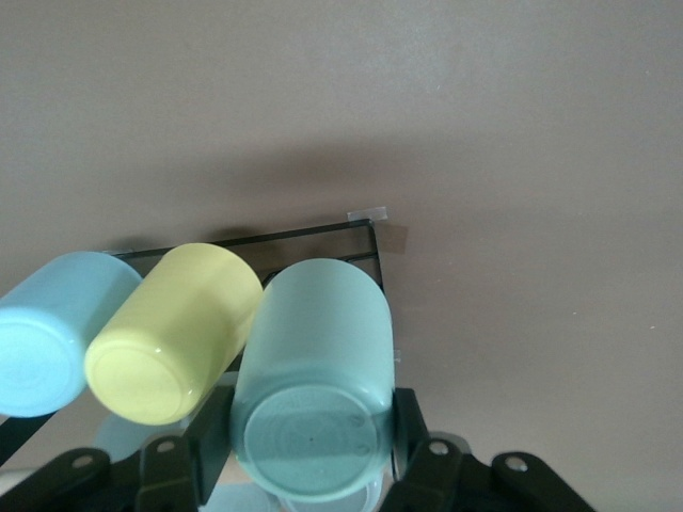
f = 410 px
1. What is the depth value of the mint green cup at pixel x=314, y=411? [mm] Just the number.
132
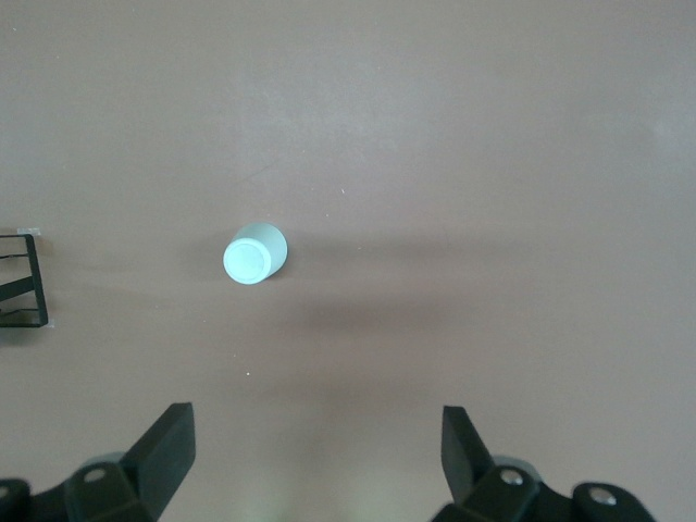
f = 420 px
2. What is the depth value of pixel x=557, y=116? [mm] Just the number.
541
